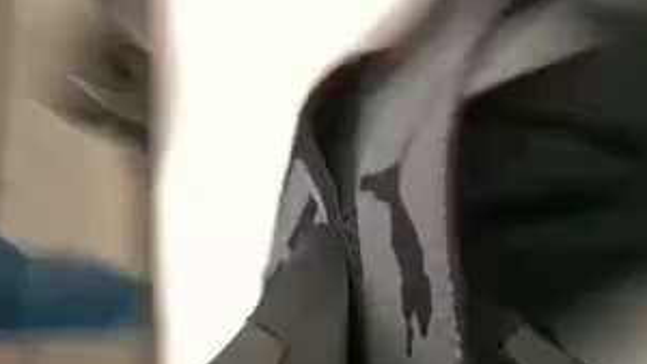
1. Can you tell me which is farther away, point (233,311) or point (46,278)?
Point (46,278).
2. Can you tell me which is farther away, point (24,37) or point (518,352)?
Point (24,37).
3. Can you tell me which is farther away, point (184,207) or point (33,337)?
Point (33,337).
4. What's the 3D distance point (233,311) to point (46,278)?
Approx. 81.4 cm.
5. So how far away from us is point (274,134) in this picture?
Approx. 30.8 cm.
